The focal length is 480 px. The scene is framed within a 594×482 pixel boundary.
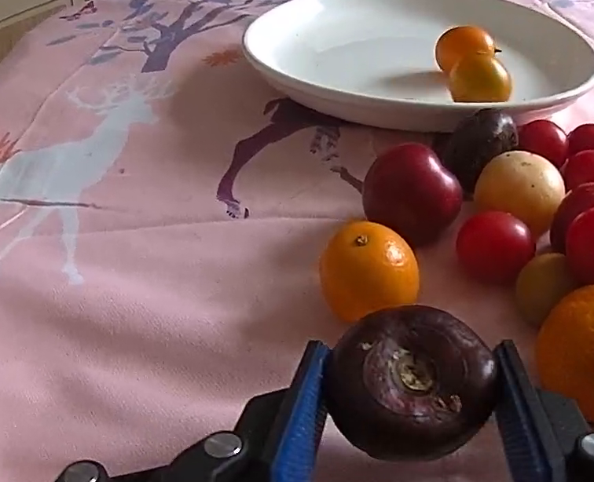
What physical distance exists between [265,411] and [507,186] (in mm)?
144

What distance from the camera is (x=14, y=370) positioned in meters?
0.169

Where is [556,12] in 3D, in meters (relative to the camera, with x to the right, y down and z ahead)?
(0.291, -0.273, 0.461)

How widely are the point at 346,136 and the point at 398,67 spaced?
0.103 meters

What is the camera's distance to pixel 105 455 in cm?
14.2

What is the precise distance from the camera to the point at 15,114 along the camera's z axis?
358 mm

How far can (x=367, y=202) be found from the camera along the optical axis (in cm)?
19.5

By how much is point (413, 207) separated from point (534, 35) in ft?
0.879

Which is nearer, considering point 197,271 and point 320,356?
point 320,356

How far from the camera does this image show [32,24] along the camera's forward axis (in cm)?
110.6

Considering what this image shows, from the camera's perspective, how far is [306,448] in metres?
0.089

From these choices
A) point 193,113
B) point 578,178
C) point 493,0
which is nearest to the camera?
point 578,178

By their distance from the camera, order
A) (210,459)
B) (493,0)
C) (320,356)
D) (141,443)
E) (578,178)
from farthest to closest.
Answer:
(493,0), (578,178), (141,443), (320,356), (210,459)

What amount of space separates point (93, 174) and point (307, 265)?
0.517 ft

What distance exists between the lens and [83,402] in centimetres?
15.9

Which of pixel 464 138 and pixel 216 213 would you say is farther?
pixel 216 213

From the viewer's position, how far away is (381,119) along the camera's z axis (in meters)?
0.248

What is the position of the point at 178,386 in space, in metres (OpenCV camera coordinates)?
(-0.043, 0.050, 0.162)

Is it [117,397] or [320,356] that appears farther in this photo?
[117,397]

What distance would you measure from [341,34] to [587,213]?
29.9cm

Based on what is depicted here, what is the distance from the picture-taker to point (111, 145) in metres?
0.298

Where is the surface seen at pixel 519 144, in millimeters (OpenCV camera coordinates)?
(112, -50, 225)

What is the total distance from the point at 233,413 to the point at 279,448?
76 millimetres
